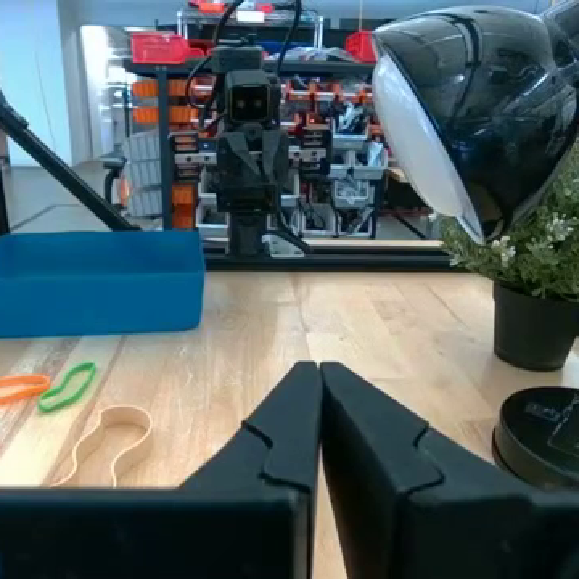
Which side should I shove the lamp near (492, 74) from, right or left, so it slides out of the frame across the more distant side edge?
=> right
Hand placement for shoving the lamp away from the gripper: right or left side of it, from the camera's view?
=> left
